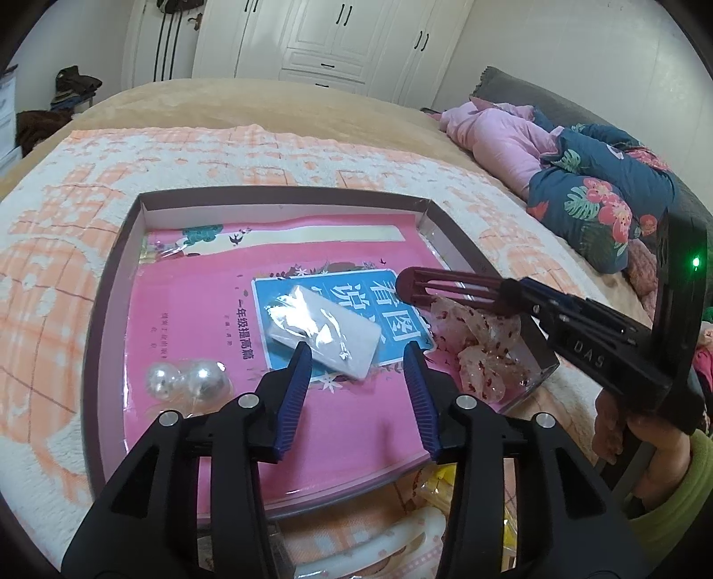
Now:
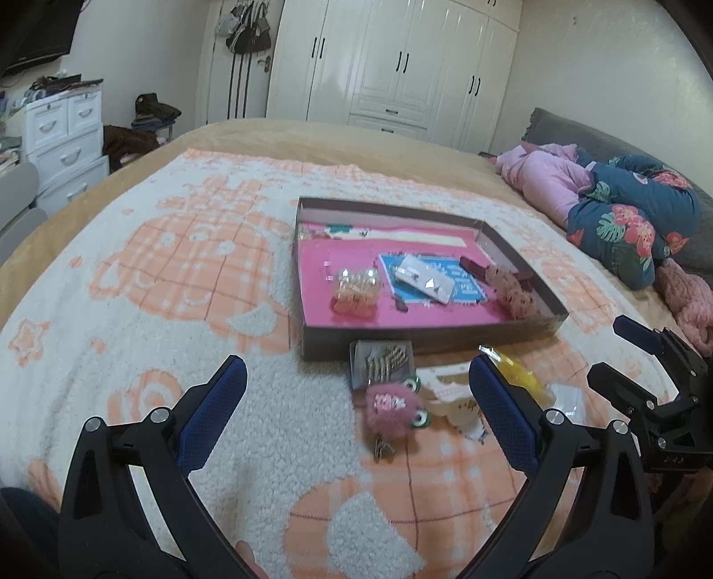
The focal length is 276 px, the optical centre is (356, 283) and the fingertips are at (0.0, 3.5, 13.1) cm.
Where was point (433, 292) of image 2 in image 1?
[340, 361]
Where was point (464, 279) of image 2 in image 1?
[398, 311]
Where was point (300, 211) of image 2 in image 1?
[144, 216]
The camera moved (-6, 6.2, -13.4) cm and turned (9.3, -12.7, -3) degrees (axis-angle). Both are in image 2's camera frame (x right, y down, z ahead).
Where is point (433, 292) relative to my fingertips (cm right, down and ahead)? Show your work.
In image 1: (340, 361)
Lens distortion: small
Corrected for the turn = (340, 361) rotated by (-9.3, 12.7, 3) degrees = (397, 414)
Disparity in y = 414 − 292 = 122 px
Pixels from centre = 414 − 283 = 131 px
Depth = (focal length × move down − pixels from centre × move ahead) / disparity = (276 × 6.2 − 131 × (-13.4)) / 122 = (1711.2 − (-1755.4)) / 122 = 3466.6 / 122 = 28.4 cm
Right of the camera ≈ 8.2 cm
Down from the camera ≈ 0.9 cm
Offset = (right, down, depth) − fingertips = (8.2, 0.9, 28.4) − (0.0, 3.5, 13.1) = (8.2, -2.6, 15.3) cm
If I closed now, would that point be between the fingertips? no
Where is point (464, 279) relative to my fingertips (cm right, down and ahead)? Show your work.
In image 1: (398, 311)
Lens distortion: small
Corrected for the turn = (398, 311) rotated by (-9.3, 12.7, 3) degrees = (464, 365)
Disparity in y = 365 − 279 = 86 px
Pixels from centre = 365 − 283 = 82 px
Depth = (focal length × move down − pixels from centre × move ahead) / disparity = (276 × 6.2 − 82 × (-13.4)) / 86 = (1711.2 − (-1098.8)) / 86 = 2810 / 86 = 32.7 cm
Right of the camera ≈ 13.5 cm
Down from the camera ≈ -0.5 cm
Offset = (right, down, depth) − fingertips = (13.5, -0.5, 32.7) − (0.0, 3.5, 13.1) = (13.5, -4.0, 19.6) cm
If I closed now, would that point be between the fingertips? no
